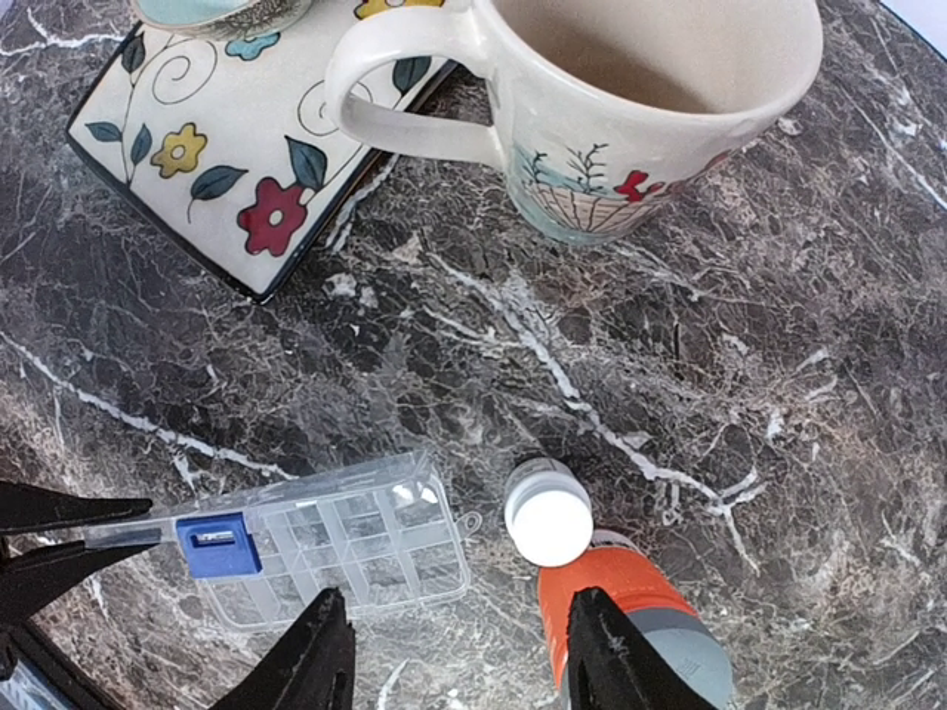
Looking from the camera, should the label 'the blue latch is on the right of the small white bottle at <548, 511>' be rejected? Yes
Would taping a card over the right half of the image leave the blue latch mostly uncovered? Yes
